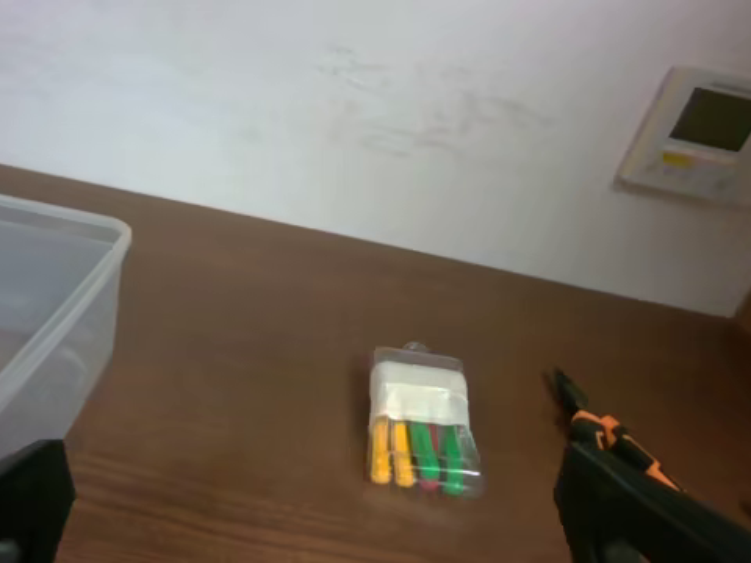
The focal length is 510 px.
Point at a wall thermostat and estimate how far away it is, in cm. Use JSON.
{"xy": [711, 124], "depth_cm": 53.4}
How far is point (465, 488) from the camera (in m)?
0.308
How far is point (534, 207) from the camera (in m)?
0.604
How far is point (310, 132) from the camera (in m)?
0.584
